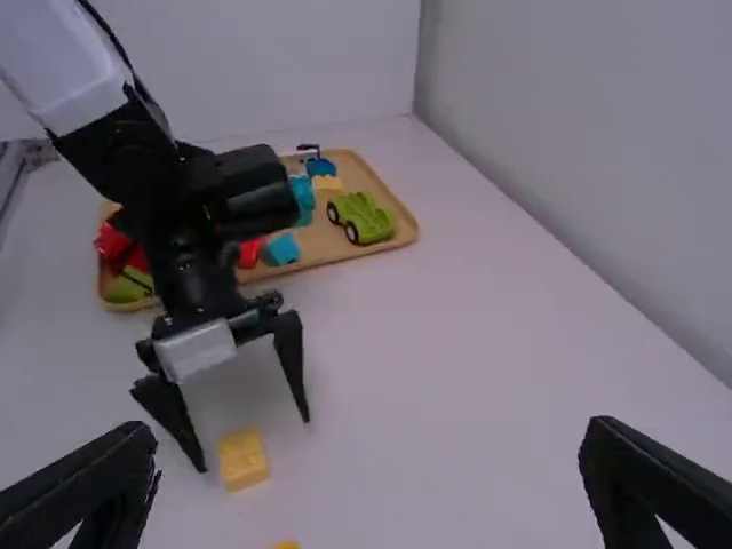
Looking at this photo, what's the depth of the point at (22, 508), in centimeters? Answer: approx. 6.1 cm
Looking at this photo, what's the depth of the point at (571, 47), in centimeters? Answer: approx. 52.9 cm
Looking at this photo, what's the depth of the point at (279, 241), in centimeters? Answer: approx. 51.4 cm
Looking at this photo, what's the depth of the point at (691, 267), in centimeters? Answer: approx. 44.8 cm
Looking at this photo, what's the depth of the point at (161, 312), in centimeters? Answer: approx. 46.3 cm
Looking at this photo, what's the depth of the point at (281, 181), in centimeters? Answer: approx. 34.1 cm
